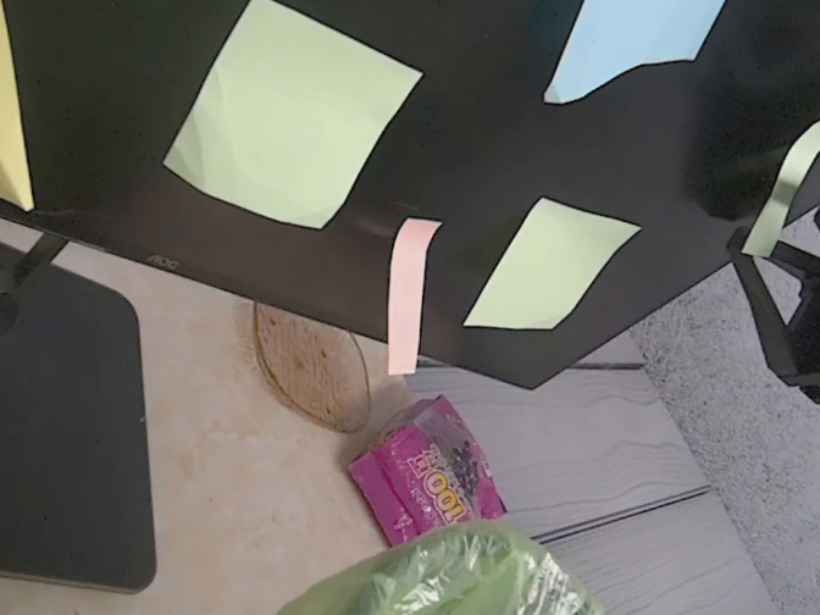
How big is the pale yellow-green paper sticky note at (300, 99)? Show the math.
Real size ≈ 7.5 cm
Endpoints: (245, 207), (336, 32)
Size in the image = √((336 − 245)² + (207 − 32)²) = 197 px
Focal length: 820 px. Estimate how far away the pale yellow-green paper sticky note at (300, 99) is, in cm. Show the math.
Depth = focal length × real size ÷ size in the image = 820 × 7.5 ÷ 197 = 31.2 cm
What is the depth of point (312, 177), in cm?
33.9
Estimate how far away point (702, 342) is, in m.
0.759
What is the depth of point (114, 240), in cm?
35.1
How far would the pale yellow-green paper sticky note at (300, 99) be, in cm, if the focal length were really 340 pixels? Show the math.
Depth = focal length × real size ÷ size in the image = 340 × 7.5 ÷ 197 = 12.9 cm
